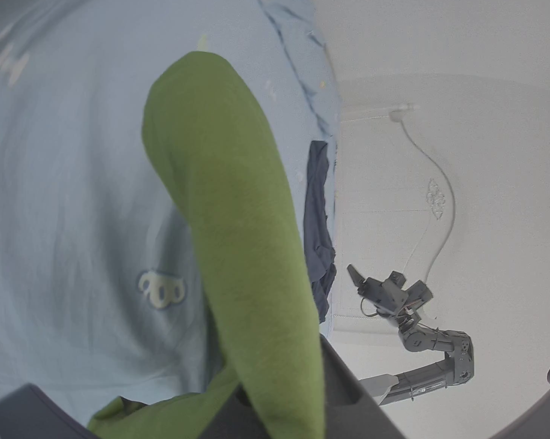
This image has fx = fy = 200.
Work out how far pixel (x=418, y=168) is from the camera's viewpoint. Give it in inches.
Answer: 35.3 inches
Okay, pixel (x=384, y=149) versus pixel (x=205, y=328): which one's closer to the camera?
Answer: pixel (x=205, y=328)
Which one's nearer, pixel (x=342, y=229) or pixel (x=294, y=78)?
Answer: pixel (x=294, y=78)
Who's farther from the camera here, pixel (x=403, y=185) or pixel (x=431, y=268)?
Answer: pixel (x=403, y=185)
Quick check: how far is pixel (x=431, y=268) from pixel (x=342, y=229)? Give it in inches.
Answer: 19.5 inches
